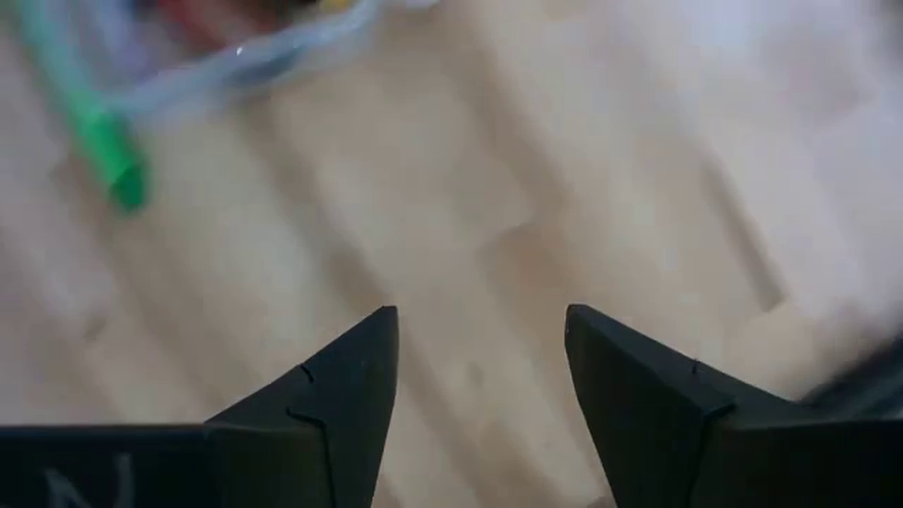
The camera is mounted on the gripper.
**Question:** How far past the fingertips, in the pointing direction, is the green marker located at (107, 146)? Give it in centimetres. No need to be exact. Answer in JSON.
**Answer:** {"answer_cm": 11}

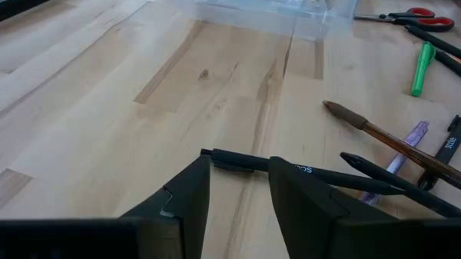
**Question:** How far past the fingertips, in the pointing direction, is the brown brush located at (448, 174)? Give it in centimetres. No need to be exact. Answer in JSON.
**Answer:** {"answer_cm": 6}

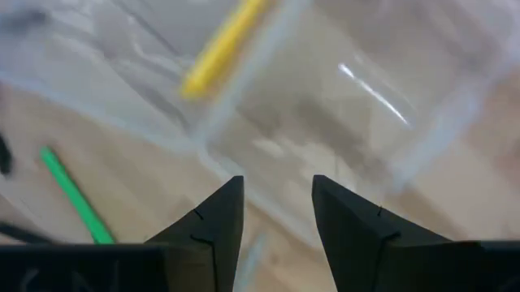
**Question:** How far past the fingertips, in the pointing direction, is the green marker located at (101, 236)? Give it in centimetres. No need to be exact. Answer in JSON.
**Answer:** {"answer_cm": 10}

